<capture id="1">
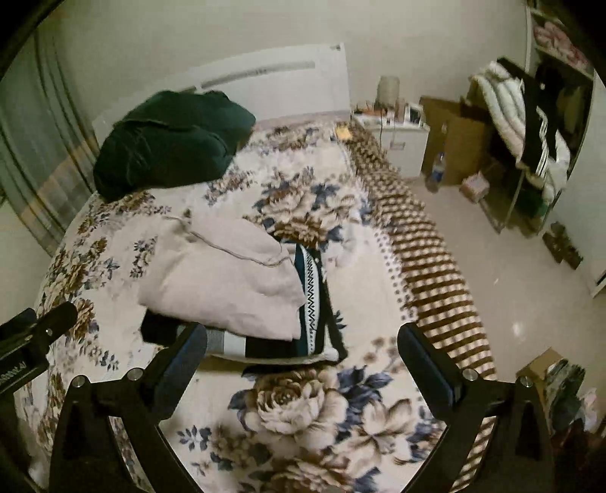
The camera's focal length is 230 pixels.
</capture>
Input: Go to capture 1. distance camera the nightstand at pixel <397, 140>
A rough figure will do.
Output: 1306 mm
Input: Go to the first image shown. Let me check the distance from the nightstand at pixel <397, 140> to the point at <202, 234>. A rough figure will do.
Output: 1468 mm
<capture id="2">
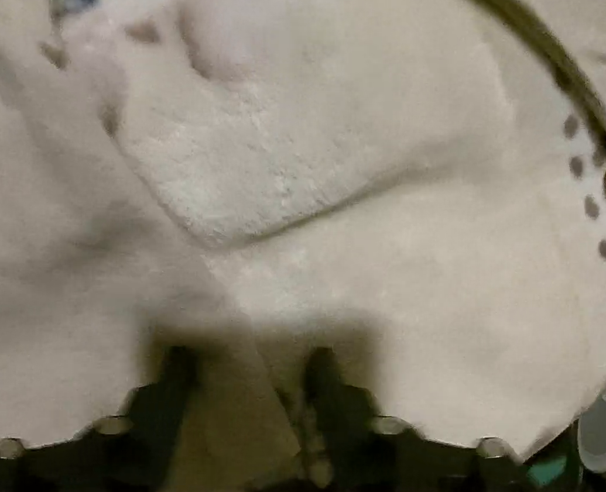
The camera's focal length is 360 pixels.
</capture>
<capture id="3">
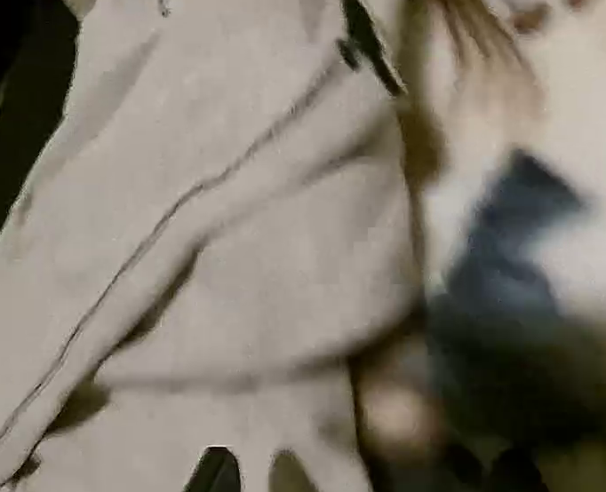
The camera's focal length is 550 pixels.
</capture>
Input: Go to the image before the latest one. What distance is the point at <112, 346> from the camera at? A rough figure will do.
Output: 103 mm
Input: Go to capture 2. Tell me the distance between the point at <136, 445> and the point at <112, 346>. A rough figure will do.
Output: 52 mm
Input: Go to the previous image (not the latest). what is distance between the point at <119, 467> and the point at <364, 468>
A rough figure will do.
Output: 51 mm
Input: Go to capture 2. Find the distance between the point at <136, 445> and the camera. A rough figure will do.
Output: 61 mm
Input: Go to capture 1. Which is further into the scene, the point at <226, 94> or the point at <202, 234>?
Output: The point at <226, 94>
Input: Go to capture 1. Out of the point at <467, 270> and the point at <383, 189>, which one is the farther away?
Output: The point at <467, 270>
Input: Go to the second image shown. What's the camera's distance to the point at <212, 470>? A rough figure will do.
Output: 95 mm
